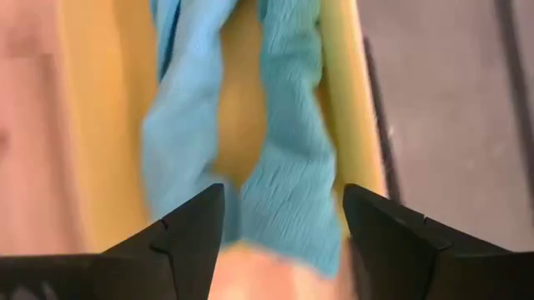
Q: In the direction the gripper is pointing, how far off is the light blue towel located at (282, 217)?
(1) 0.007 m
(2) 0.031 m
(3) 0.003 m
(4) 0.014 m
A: 2
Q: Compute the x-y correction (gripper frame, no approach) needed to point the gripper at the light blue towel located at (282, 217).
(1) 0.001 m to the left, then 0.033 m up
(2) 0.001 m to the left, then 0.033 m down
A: 2
